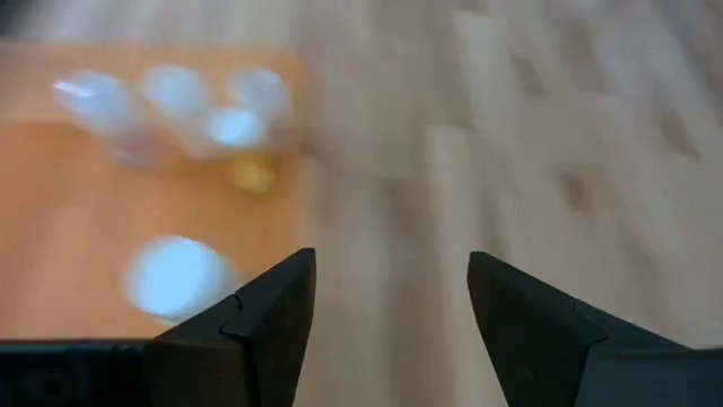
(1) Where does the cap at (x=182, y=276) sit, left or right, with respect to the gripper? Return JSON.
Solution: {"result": "left"}
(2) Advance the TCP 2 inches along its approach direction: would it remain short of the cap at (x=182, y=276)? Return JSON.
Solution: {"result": true}
